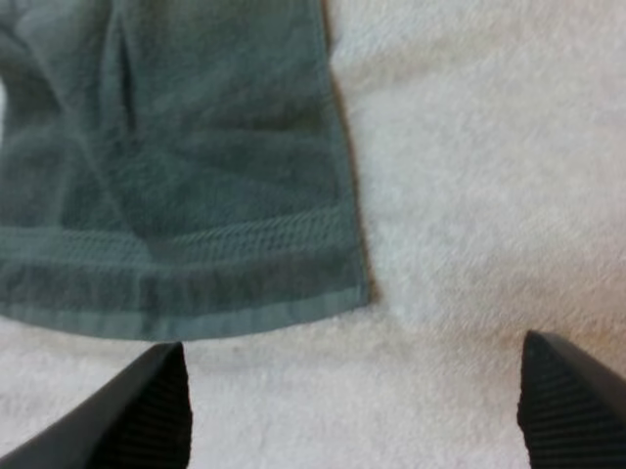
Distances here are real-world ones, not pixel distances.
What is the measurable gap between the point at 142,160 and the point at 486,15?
24.0 centimetres

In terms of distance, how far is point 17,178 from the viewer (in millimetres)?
440

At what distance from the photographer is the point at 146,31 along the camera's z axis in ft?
1.39

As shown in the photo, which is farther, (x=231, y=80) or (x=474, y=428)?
(x=231, y=80)

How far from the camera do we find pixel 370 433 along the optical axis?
34.1 cm

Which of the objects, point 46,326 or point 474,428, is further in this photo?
point 46,326

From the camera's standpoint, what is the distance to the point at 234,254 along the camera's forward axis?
0.38 m

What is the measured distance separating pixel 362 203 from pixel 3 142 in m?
0.28

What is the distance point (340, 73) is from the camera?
14.86 inches

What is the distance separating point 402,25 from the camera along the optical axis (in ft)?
1.21

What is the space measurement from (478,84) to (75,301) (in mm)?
299

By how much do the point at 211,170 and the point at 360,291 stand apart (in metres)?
0.13

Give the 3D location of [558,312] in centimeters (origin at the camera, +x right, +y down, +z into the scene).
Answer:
(12.7, 3.7, 32.1)

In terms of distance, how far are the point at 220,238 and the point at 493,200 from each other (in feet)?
0.56

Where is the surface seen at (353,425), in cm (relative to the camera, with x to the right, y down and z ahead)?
(1.9, 10.5, 34.5)

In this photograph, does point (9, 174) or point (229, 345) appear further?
point (9, 174)

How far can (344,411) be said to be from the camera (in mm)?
347

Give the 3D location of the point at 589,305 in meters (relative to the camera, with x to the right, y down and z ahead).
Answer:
(0.142, 0.033, 0.317)

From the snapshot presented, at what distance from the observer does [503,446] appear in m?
0.32

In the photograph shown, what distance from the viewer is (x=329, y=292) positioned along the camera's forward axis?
14.15 inches

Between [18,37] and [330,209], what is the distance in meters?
0.29
